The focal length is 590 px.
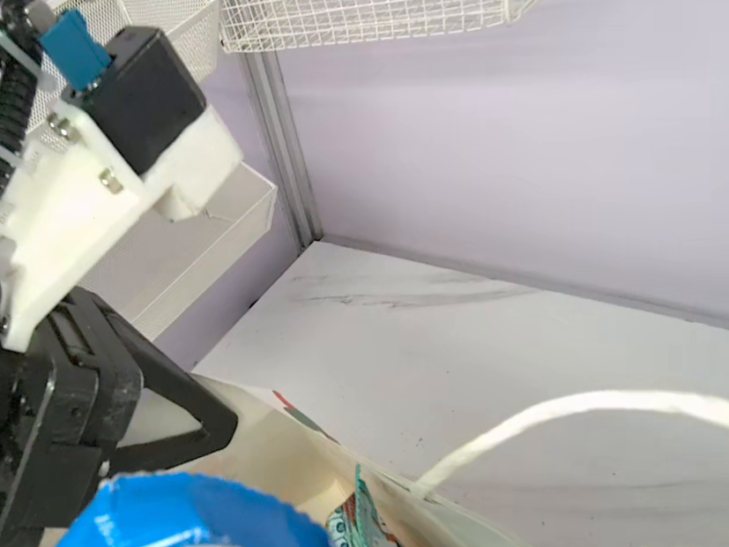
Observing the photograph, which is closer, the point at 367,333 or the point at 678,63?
the point at 678,63

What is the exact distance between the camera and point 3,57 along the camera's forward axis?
0.509 ft

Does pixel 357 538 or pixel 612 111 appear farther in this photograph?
pixel 612 111

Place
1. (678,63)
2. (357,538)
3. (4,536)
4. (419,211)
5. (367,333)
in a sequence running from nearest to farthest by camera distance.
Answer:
(4,536) → (357,538) → (678,63) → (367,333) → (419,211)

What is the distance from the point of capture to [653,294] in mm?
663

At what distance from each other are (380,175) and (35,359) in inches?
25.52

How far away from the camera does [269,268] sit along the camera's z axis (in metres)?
0.830

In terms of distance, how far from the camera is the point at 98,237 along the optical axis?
0.163 m

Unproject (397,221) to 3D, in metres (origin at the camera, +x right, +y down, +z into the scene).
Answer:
(0.033, -0.058, 0.802)

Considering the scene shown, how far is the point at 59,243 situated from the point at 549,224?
1.928ft

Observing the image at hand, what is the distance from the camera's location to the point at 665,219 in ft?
2.023

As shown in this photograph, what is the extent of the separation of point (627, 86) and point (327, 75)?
314mm

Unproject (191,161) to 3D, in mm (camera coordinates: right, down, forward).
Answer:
(-53, -32, 178)

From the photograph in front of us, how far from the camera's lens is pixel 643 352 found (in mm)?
606

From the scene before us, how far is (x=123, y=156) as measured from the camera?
0.538 ft

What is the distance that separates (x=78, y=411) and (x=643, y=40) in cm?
52.9

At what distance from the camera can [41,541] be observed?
157 mm

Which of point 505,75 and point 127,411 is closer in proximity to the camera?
point 127,411

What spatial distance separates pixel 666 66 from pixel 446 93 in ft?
0.625

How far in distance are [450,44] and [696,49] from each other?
0.200 m

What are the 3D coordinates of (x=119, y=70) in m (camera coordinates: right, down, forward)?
(-0.069, -0.053, 0.160)

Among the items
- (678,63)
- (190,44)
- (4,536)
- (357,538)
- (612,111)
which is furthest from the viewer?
(612,111)

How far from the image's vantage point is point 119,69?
0.526 feet
